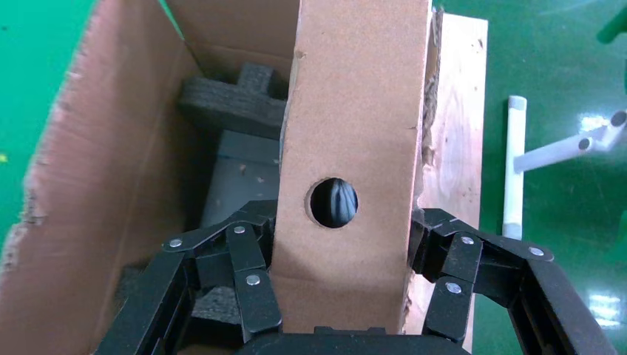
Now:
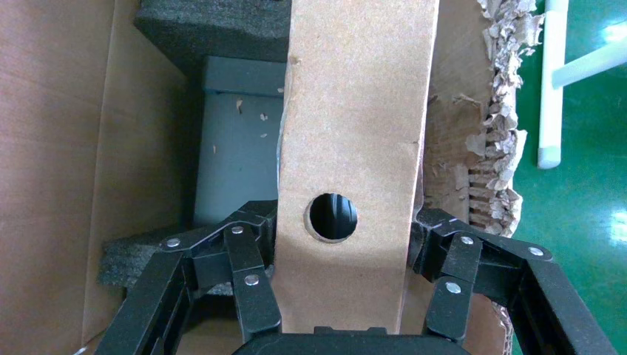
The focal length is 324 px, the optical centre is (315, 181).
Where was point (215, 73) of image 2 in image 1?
[227, 143]
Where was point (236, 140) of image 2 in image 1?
[236, 196]
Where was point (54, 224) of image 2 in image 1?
[95, 248]
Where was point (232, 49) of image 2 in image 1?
[244, 128]
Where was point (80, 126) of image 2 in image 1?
[126, 178]
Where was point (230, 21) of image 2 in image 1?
[246, 113]
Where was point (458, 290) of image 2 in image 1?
on the gripper
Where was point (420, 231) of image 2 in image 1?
on the gripper
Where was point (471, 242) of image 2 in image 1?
on the gripper
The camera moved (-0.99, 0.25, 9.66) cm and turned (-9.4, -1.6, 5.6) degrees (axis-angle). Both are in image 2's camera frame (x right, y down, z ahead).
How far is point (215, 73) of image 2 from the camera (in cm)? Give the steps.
Same point in image 1: (227, 143)
Lens distortion: small
With the camera's turn undone = (227, 143) rotated by (9.4, 1.6, -5.6) degrees = (228, 97)
Shift in y = 97 - 73 = 24 px
Pixels from centre = 97 - 181 = -84 px
Depth = (focal length * move down - pixels from centre * move ahead) / shift = (324 * 0.25 - (-84) * 9.66) / 24 = (81 - (-811.44)) / 24 = 892.44 / 24 = 37.2 cm
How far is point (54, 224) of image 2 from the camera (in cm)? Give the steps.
Same point in image 1: (95, 248)
Lens distortion: small
With the camera's turn undone = (95, 248) rotated by (9.4, 1.6, -5.6) degrees = (118, 213)
Shift in x = 118 - 54 = 64 px
Pixels from centre = 118 - 315 = -197 px
Depth = (focal length * move right - pixels from centre * move ahead) / shift = (324 * (-0.99) - (-197) * 9.66) / 64 = (-320.76 - (-1903.02)) / 64 = 1582.26 / 64 = 24.7 cm
